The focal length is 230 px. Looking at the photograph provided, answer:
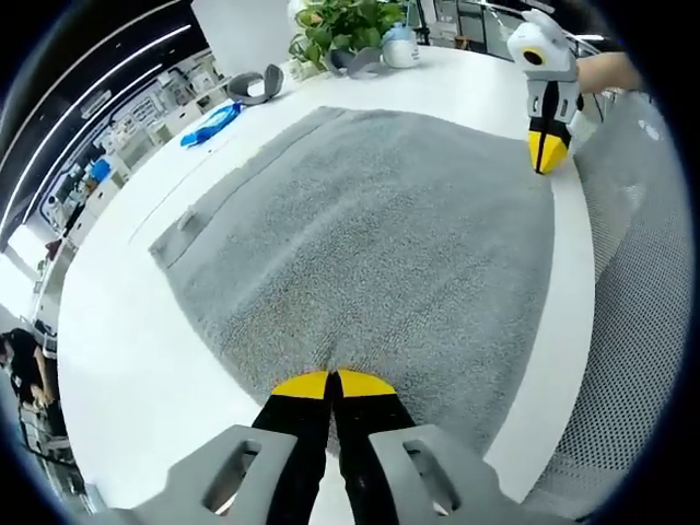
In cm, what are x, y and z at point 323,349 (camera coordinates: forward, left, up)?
(12.8, 1.0, -4.8)

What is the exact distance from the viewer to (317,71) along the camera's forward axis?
532 millimetres

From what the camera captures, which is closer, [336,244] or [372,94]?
[336,244]

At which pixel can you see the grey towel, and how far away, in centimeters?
(360, 235), 16.6 centimeters

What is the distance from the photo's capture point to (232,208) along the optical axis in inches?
8.98

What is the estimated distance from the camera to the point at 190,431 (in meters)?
0.110

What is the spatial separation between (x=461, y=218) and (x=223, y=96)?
4268 millimetres

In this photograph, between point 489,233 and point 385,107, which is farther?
point 385,107

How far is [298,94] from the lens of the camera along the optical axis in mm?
449

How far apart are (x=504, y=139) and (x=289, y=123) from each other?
334 mm

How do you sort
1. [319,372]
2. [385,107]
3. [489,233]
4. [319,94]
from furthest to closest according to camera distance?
1. [319,94]
2. [385,107]
3. [489,233]
4. [319,372]

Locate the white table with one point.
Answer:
(120, 328)

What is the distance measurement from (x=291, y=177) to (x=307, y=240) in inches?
3.84

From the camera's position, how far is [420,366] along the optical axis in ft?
0.353

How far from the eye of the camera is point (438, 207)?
0.169 metres

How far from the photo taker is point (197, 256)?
201 mm

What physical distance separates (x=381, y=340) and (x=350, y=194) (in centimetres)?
12.8

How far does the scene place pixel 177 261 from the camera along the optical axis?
0.206m

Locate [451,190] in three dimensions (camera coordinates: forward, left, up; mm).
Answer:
(176, -95, 65)

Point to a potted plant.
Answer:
[343,22]
